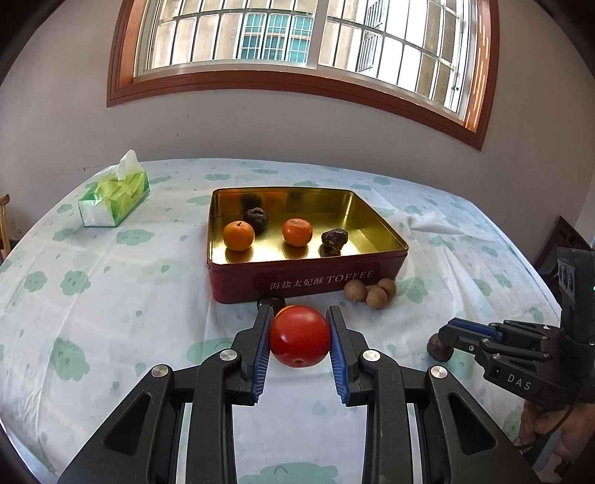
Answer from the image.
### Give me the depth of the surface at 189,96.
56.5 cm

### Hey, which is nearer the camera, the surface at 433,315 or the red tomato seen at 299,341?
the red tomato seen at 299,341

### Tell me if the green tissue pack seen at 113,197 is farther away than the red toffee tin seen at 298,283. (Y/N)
Y

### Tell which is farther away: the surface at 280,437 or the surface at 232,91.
the surface at 232,91

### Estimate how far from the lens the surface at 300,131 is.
68.1 cm

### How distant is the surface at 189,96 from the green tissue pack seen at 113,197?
51.7 cm

